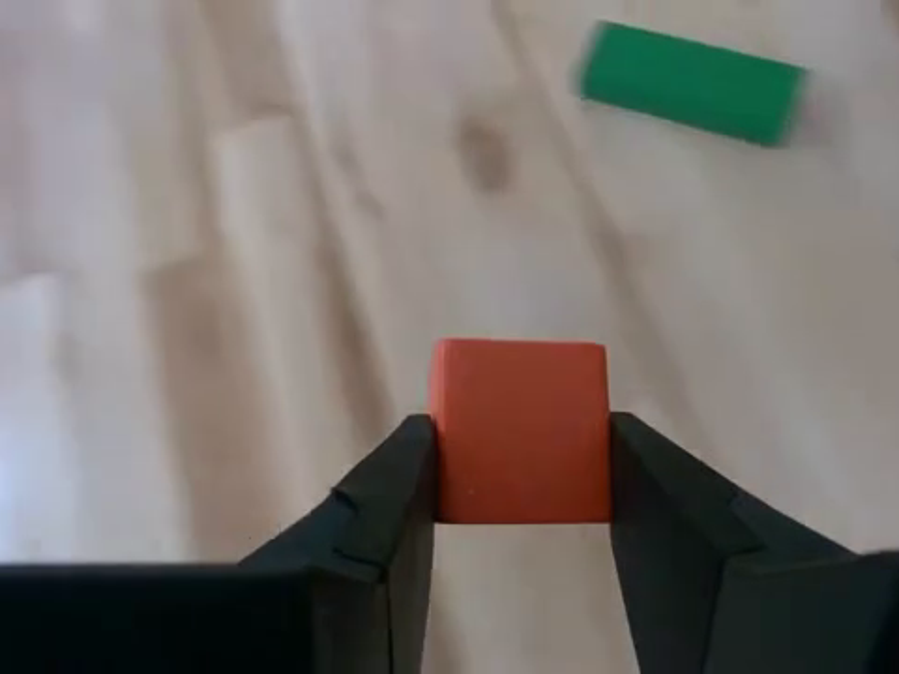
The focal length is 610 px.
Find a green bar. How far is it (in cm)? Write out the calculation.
Pixel: (720, 90)
Edge pixels: (590, 56), (795, 109)
Apparent size = sqrt((795 - 590)**2 + (109 - 56)**2) = 212 px
True size ~ 7.4 cm
Distance from the camera = focal length * true size / apparent size = 610 * 7.4 / 212 = 21.3 cm
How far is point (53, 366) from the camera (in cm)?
24.8
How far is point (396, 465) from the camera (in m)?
0.083
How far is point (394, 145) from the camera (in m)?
0.243
